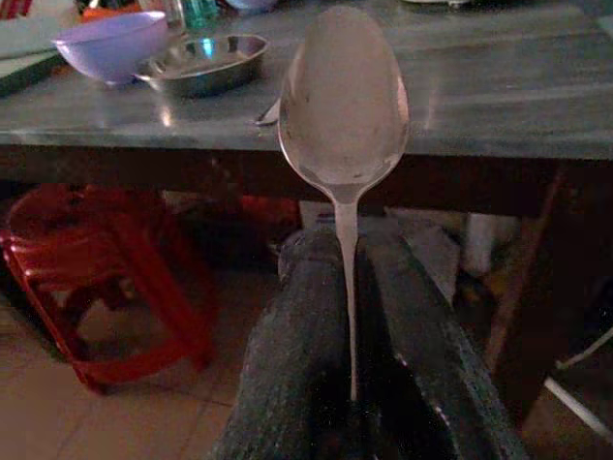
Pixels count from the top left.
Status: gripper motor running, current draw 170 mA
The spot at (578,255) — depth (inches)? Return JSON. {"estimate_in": 12.9}
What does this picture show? It shows a metal spoon held up by a dark gripper in front of a grey table with dishes on it and a red stool beside it.
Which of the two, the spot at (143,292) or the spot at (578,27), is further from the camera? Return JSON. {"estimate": "spot at (143,292)"}
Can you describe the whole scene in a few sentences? A dark gripper holds a metal spoon upright in front of a grey table with a streaked, marble-like top. A purple bowl and a shallow metal dish sit on the table towards the left. Below it, a red plastic stool stands on a tiled floor.
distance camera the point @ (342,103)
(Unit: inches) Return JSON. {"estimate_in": 4.7}
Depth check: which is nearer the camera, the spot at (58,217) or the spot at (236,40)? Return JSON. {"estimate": "spot at (236,40)"}
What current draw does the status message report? 170 mA
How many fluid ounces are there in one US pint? There are 16 US fluid ounces in one US pint.
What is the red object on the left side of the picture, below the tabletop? It is a red plastic stool.
